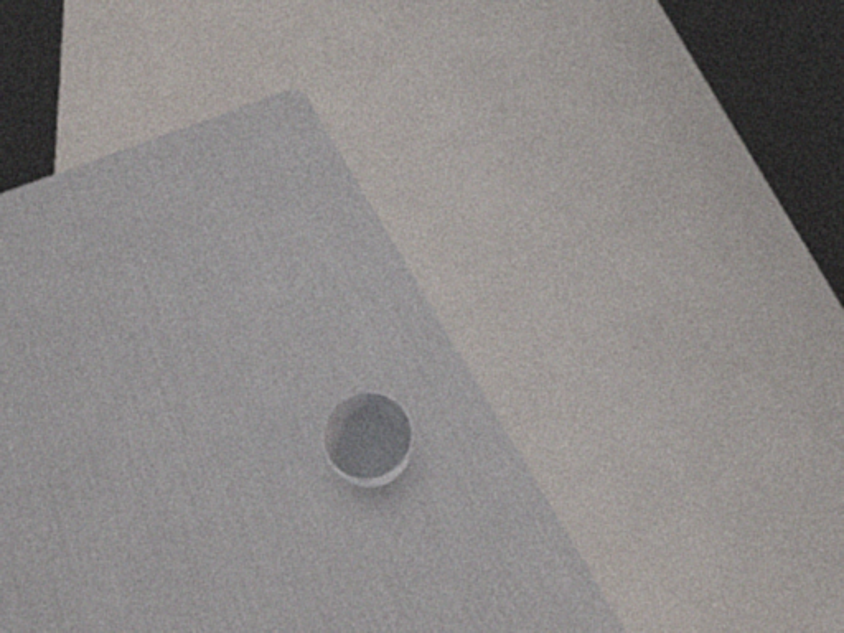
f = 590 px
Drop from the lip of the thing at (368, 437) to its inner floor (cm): 4.0
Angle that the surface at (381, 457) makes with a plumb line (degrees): 90
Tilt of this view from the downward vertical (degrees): 26
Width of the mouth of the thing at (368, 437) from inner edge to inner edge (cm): 5.3
